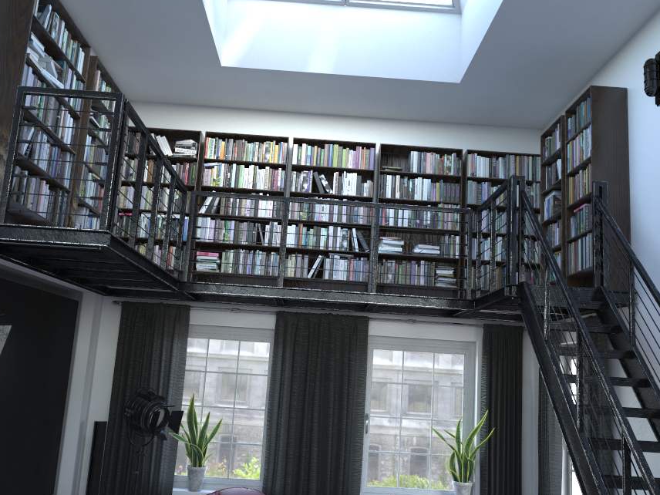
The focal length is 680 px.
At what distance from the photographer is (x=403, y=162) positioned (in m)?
7.28

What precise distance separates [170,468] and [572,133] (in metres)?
4.80

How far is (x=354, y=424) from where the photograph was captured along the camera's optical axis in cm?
667

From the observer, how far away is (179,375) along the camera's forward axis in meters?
6.73

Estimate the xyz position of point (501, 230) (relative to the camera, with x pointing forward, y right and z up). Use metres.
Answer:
(6.91, 1.74, 0.18)

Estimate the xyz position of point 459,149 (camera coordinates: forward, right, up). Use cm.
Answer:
(704, 134, 101)

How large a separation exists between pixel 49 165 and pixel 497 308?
152 inches

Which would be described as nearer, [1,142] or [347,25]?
[1,142]

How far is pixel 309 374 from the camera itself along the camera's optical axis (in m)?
6.75

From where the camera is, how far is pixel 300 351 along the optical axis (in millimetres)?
6807

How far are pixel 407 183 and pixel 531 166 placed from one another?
1304 millimetres

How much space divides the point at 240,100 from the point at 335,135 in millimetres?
1057

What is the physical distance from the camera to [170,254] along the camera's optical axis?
22.2 ft

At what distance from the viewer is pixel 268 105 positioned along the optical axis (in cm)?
719

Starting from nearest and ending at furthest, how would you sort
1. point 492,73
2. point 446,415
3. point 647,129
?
1. point 647,129
2. point 492,73
3. point 446,415

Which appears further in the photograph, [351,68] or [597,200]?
[351,68]

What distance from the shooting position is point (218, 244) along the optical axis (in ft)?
22.4

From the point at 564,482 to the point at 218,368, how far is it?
11.5 feet

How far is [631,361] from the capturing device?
4.41 m

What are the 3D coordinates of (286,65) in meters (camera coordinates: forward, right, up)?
(6.33, -0.41, 1.69)

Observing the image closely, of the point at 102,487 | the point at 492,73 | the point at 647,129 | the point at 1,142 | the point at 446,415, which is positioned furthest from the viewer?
the point at 446,415

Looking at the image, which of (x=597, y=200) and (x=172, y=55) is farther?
(x=172, y=55)

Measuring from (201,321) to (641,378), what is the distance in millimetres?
4200
